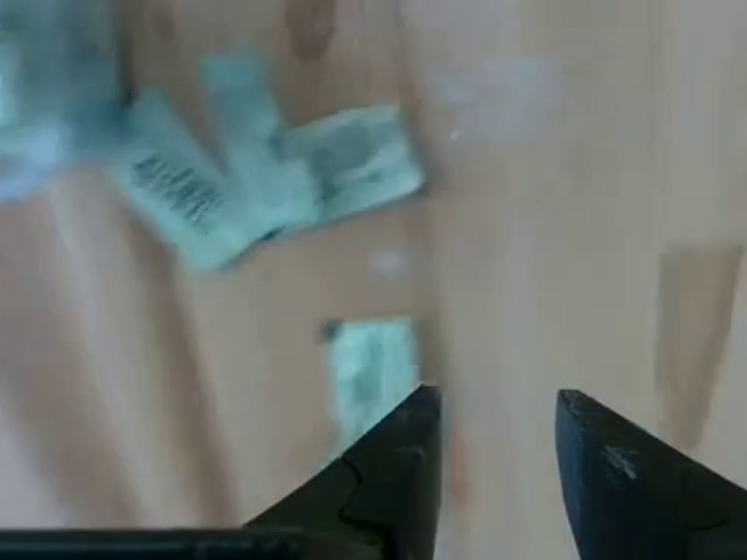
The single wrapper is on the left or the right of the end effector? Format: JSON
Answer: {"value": "left"}
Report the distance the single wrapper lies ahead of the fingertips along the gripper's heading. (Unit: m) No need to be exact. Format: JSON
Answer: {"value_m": 0.11}
